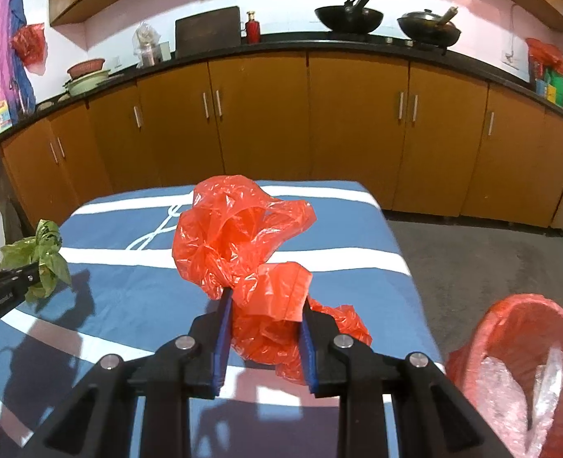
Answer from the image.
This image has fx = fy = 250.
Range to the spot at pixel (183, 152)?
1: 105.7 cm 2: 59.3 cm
1
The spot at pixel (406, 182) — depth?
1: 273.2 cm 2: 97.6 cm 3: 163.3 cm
2
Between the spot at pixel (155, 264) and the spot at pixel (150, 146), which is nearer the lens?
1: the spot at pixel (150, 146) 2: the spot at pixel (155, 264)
2
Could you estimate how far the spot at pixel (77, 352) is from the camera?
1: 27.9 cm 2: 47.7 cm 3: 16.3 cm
3
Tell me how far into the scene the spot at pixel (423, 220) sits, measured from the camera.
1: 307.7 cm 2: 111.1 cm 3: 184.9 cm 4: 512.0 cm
2
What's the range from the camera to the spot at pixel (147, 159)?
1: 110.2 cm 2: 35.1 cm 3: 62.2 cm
1
